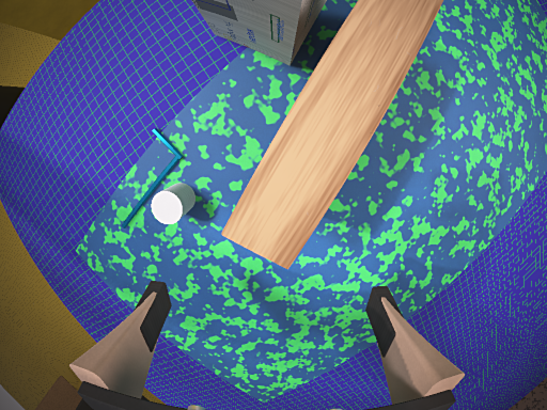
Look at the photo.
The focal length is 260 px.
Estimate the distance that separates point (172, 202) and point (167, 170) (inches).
Approximately 1.2 in.
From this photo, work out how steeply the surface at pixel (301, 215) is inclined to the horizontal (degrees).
Approximately 0°.
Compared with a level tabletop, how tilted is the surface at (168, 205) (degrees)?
Approximately 0°.
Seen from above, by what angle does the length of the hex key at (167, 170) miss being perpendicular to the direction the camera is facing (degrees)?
Approximately 44°.
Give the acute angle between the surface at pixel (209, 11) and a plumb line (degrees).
Approximately 0°.
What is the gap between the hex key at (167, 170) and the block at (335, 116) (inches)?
Approximately 1.9 in.
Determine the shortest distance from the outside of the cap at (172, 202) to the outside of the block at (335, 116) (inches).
Approximately 1.5 in.
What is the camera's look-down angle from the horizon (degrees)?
Approximately 75°.
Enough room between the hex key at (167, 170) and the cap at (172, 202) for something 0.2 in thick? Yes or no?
Yes.
